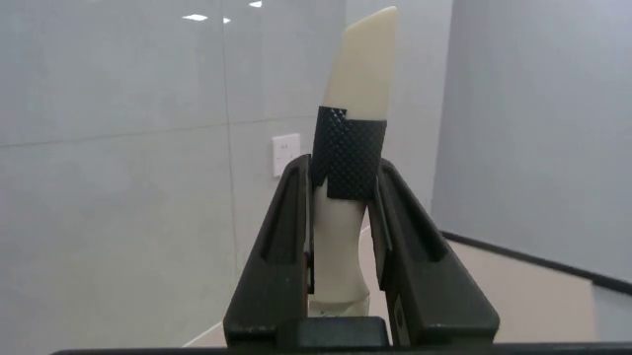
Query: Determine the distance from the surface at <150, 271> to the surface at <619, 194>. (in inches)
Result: around 79.1 inches
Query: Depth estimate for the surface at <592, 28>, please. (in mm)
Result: around 1452 millimeters
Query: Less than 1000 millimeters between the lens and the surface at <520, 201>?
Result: no
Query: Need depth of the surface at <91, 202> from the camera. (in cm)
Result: around 39.7 centimeters
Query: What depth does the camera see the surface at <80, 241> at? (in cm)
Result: around 39.5 centimeters
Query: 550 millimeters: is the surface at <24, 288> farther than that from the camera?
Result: no
